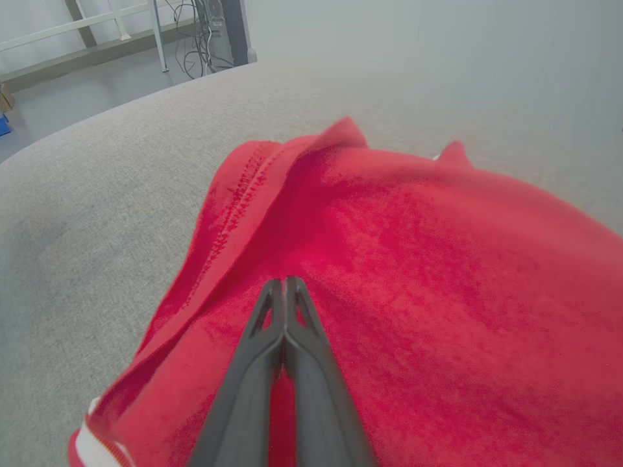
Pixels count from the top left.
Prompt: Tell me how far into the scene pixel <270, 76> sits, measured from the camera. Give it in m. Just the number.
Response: 0.460

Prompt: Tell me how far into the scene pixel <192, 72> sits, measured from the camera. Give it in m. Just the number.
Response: 1.765

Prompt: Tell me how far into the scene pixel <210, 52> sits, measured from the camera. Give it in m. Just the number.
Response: 1.660

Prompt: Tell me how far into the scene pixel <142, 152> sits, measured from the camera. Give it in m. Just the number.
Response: 0.299

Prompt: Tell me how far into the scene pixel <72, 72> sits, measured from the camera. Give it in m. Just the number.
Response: 2.004

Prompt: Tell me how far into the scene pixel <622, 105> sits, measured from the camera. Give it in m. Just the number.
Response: 0.497

